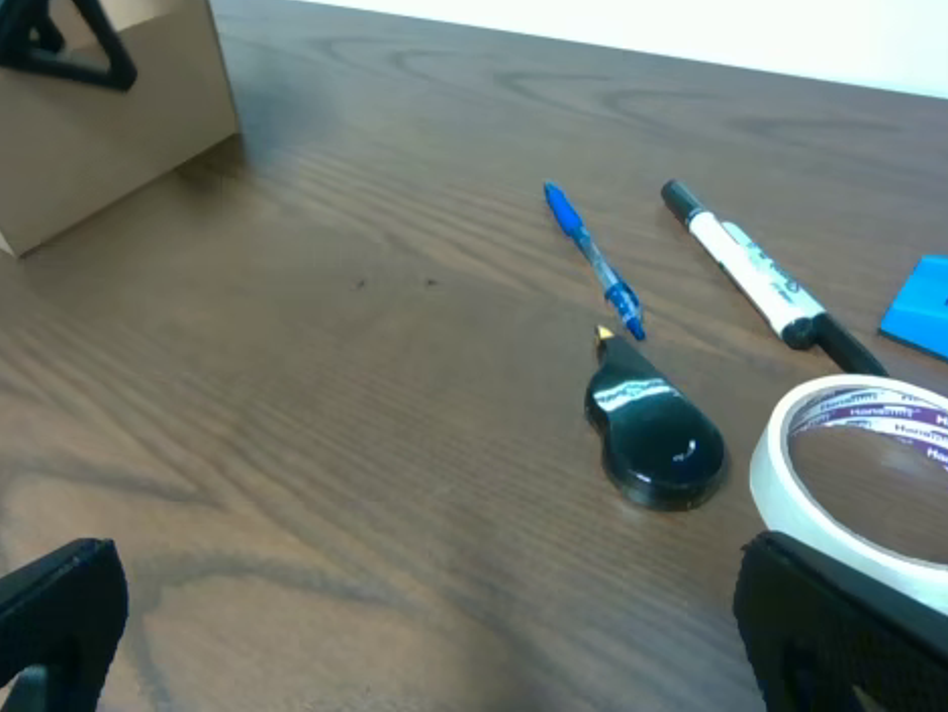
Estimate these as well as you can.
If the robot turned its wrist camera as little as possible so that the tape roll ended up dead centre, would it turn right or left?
right
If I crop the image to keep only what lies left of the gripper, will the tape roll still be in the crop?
no
